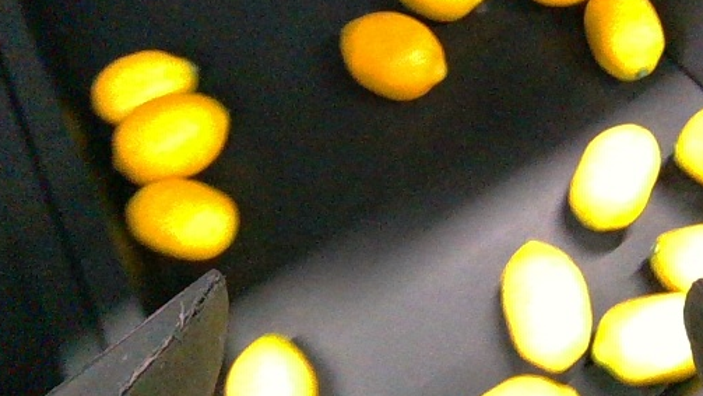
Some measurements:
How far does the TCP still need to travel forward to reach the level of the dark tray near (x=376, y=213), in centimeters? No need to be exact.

roughly 28 cm

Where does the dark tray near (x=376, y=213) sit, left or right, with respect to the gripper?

left

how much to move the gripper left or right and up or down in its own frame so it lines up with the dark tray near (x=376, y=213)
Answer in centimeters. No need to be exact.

left by 4 cm / down by 18 cm

